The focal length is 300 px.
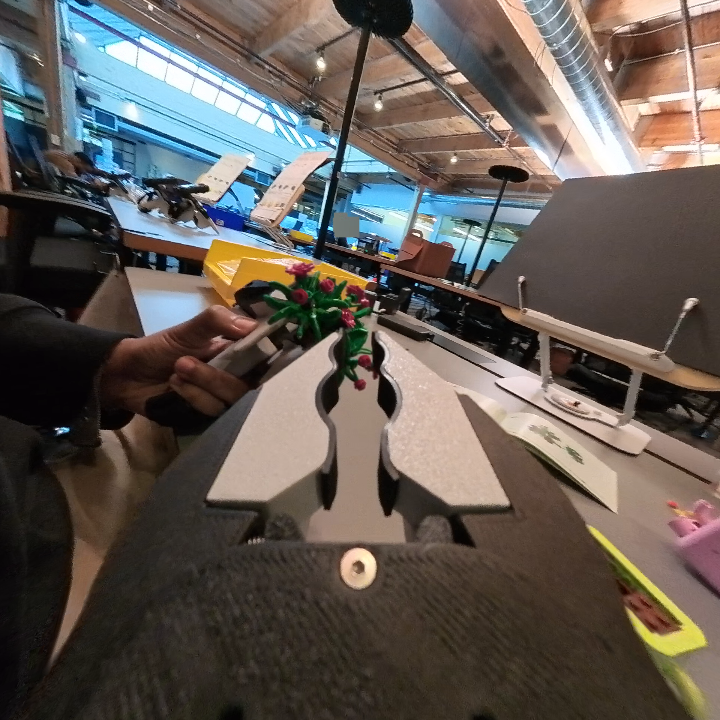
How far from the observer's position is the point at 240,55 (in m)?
4.741

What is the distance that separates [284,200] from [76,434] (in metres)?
1.380

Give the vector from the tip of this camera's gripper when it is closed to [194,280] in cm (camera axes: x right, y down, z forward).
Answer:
(-37.6, -16.6, 53.4)

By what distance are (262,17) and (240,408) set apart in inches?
247.42

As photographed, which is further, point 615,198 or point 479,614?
point 615,198

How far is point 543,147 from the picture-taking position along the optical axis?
3690 millimetres

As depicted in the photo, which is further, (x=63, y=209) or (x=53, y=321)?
(x=63, y=209)

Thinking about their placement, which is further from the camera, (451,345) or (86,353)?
(451,345)

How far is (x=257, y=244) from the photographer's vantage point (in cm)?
135.6

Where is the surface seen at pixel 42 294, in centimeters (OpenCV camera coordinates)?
(-87.4, -17.9, 83.2)

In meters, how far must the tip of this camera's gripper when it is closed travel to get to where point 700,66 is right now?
5.169

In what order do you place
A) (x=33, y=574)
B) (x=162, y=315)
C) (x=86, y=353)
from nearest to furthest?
(x=33, y=574) → (x=86, y=353) → (x=162, y=315)

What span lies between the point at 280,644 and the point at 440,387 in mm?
72

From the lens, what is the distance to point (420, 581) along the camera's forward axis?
4.8 centimetres

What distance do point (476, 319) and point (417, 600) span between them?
2.282 m

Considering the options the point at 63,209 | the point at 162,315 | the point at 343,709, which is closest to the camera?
the point at 343,709

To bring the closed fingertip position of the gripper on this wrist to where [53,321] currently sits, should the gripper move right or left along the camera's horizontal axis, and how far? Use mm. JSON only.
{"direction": "left", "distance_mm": 230}

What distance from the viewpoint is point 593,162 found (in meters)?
4.066

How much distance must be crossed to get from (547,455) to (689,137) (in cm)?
593.0

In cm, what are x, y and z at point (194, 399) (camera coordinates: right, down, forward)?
(-12.0, 2.9, 21.9)

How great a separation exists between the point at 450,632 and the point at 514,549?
21 mm

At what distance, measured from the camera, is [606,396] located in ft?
6.240

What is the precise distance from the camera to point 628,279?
44.8 centimetres

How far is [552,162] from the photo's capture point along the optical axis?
3929 millimetres

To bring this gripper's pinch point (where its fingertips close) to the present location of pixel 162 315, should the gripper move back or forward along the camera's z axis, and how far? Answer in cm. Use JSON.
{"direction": "forward", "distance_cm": 29.7}

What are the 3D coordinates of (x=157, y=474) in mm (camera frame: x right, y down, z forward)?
(-188, 106, 280)

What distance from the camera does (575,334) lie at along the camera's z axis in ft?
1.484
